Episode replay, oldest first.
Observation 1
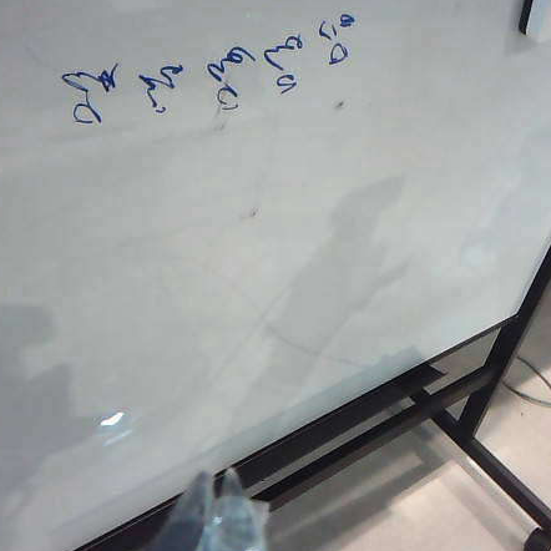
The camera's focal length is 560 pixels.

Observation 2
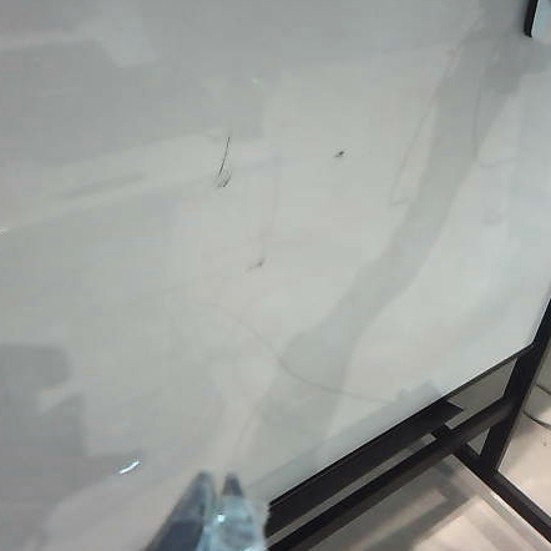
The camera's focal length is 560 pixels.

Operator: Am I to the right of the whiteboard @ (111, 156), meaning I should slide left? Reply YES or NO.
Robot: YES
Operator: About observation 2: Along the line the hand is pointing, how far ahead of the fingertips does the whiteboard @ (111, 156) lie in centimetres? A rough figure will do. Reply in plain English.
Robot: The forward offset of the whiteboard @ (111, 156) from the gripper's fingertips along the gripper's axis is 30 cm.
